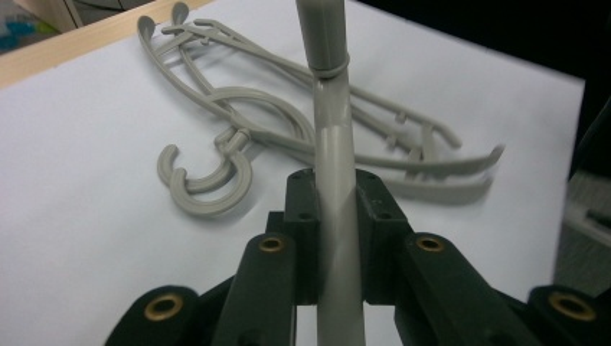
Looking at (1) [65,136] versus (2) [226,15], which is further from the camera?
(2) [226,15]

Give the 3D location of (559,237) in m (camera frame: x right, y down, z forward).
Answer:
(0.218, 0.055, 0.265)

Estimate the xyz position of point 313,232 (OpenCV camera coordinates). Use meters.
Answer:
(0.002, 0.015, 0.077)

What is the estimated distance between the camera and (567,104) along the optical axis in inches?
15.29

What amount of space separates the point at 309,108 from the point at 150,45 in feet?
0.632

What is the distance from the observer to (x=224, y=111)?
0.949ft

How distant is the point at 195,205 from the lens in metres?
0.236

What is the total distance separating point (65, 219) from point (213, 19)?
0.316 meters

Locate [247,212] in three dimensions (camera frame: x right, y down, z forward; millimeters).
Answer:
(-46, 31, 247)

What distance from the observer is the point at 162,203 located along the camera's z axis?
24.3cm

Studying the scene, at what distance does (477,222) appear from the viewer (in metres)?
0.266

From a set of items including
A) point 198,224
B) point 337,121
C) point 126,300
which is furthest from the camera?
point 198,224

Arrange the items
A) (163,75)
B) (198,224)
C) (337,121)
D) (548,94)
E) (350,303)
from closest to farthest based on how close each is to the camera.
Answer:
(350,303) < (337,121) < (198,224) < (163,75) < (548,94)

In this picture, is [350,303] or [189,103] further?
[189,103]

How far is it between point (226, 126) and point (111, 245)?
0.142 meters

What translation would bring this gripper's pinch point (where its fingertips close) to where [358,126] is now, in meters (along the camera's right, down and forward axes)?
(0.044, -0.056, 0.208)

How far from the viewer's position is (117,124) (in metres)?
0.289

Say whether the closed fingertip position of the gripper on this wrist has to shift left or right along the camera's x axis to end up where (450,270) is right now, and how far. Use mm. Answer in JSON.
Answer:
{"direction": "right", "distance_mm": 19}

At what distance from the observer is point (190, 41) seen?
373 mm

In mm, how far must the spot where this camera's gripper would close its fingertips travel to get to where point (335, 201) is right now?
20

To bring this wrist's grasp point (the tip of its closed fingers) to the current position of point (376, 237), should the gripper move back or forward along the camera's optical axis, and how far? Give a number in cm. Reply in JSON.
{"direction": "back", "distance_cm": 3.6}

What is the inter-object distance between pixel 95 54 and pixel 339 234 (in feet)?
1.273

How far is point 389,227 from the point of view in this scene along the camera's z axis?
7.7 centimetres

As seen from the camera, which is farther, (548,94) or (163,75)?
(548,94)

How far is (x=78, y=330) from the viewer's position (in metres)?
0.185

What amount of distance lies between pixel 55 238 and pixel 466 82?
448 millimetres

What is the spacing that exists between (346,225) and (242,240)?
0.158m
